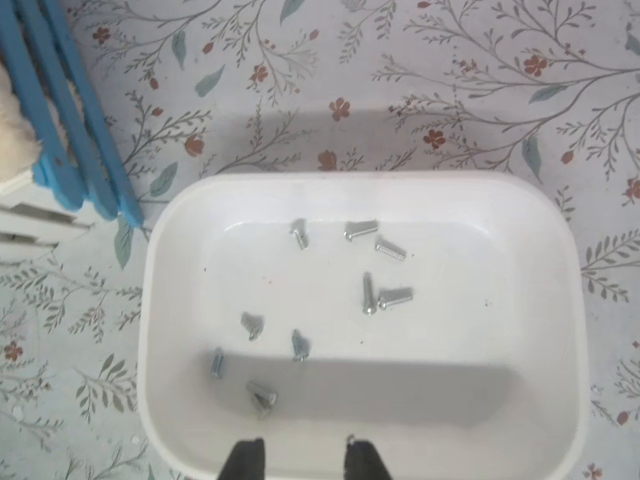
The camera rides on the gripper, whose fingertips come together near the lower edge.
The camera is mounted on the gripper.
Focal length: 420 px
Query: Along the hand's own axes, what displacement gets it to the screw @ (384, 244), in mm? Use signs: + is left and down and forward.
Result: [-57, 57, 203]
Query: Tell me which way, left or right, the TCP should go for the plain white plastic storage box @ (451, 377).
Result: right
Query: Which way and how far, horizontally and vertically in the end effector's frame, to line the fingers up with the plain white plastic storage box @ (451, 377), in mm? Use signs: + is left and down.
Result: [-100, 124]
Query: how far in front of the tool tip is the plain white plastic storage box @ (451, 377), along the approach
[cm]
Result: 15.1
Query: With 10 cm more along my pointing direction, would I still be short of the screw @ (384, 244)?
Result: yes
